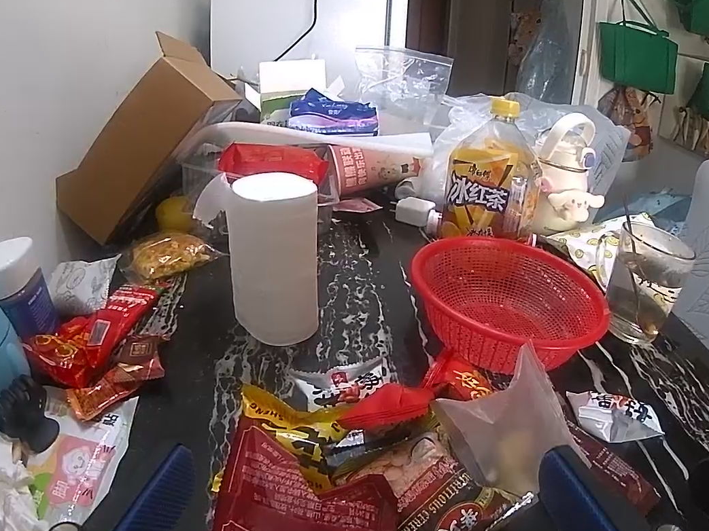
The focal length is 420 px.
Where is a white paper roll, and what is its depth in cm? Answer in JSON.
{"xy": [272, 208], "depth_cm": 27.6}
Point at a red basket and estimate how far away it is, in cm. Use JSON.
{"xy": [495, 297], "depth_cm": 41.8}
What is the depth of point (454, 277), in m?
0.408
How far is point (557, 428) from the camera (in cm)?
21.2
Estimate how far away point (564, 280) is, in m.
0.378
